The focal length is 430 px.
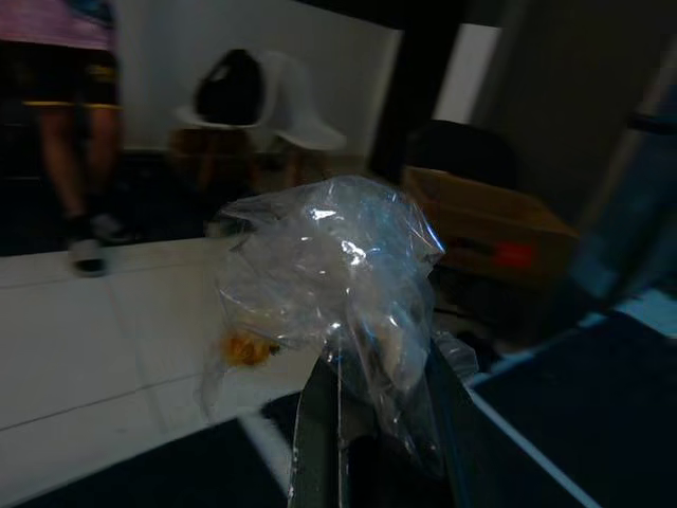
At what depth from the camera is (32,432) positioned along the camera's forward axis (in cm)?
95.2

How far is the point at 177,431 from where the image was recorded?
1.03 meters

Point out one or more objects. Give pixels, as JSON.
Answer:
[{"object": "crumpled clear plastic bag", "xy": [327, 279]}]

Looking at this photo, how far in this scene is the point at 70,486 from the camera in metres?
0.89

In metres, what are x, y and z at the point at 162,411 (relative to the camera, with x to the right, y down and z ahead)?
(-0.441, 0.405, 1.059)

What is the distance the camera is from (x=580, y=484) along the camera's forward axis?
1.11 m

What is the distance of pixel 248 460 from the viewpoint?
0.99 m

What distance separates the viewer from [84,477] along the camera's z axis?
0.90 m

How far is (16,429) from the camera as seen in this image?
3.124 ft

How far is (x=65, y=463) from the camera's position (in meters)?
0.92
